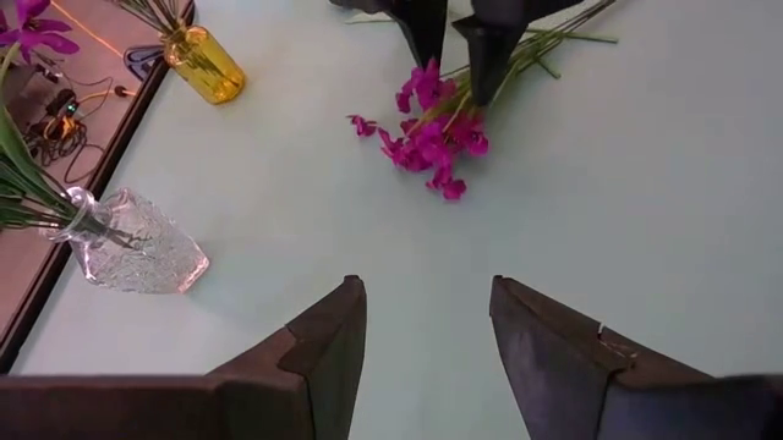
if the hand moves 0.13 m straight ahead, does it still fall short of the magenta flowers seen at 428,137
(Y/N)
Y
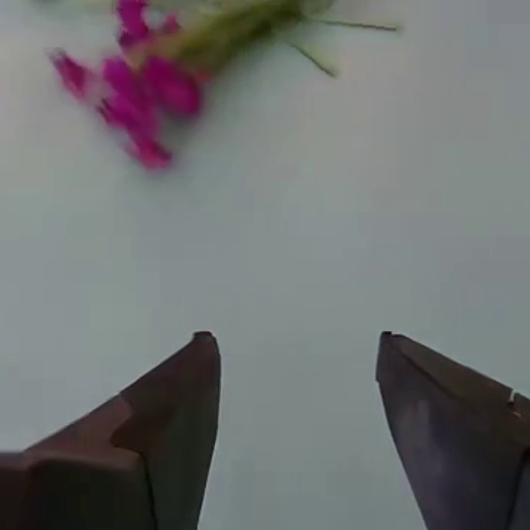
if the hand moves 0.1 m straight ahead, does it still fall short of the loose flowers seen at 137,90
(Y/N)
Y
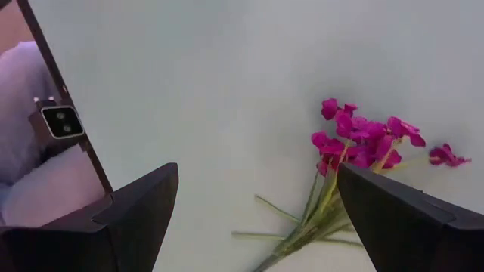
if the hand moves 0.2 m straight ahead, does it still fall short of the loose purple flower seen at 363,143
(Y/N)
N
